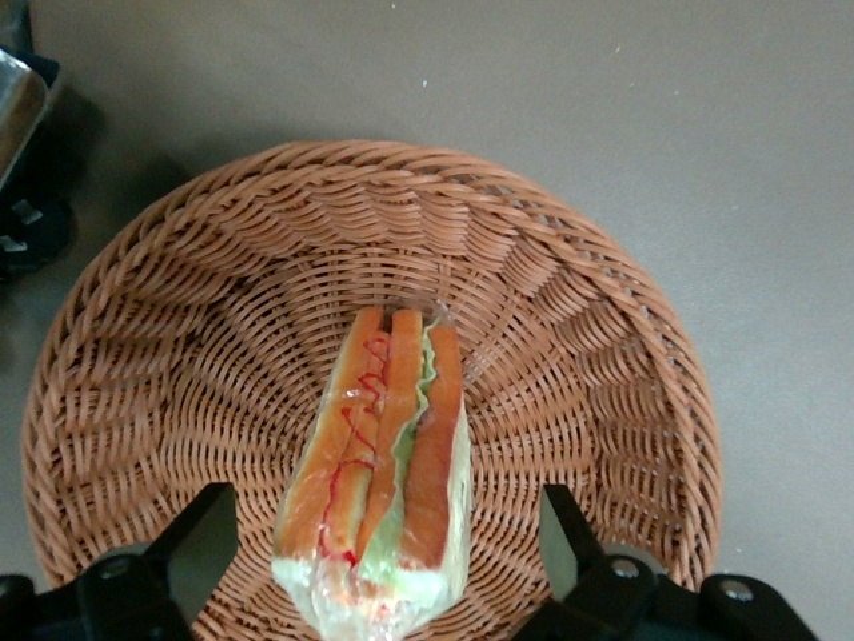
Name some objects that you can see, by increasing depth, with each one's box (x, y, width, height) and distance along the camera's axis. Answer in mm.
wrapped hot dog sandwich: [272, 307, 199, 333]; 138 mm
brown wicker basket: [23, 142, 698, 499]; 253 mm

